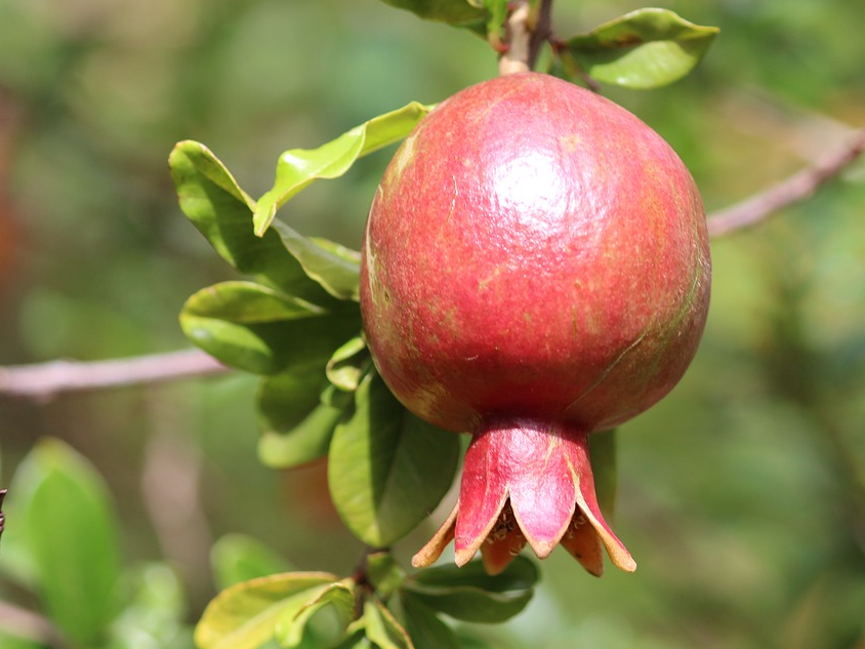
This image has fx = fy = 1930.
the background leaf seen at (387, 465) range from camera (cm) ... 37.3
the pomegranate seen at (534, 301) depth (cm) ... 32.7
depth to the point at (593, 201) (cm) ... 33.1
